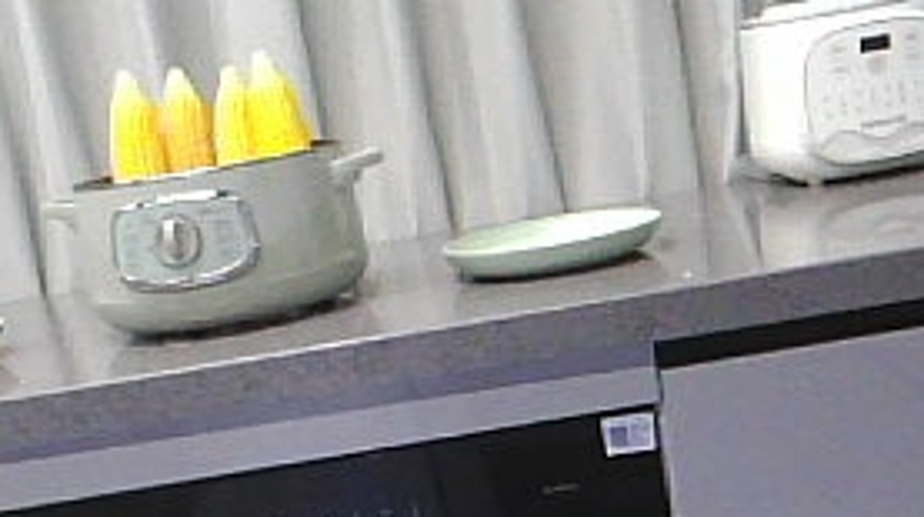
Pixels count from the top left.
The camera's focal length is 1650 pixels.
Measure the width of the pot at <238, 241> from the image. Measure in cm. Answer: 12.4cm
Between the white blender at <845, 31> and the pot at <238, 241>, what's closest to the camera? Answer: The pot
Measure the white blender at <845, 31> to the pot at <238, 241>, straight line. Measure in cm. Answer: 65.8cm
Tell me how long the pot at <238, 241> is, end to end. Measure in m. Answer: 0.233m
